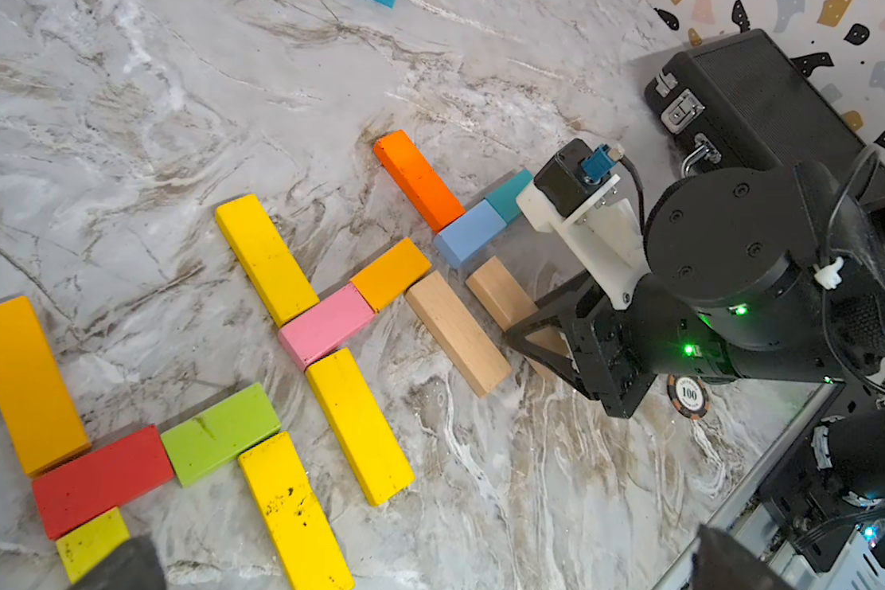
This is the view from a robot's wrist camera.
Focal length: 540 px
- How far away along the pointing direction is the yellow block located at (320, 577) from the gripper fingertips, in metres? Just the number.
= 0.125
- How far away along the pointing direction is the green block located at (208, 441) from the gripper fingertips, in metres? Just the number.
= 0.165
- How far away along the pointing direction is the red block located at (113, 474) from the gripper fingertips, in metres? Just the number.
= 0.140
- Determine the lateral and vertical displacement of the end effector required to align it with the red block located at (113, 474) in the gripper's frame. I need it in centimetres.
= 16.4 left, 13.4 down
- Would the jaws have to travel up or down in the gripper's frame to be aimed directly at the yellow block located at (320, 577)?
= down
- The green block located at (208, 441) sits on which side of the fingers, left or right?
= left
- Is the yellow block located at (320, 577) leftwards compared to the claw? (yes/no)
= Yes.
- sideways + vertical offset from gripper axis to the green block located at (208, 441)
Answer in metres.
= 0.123 left, 0.137 down
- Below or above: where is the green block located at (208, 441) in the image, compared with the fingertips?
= Above.
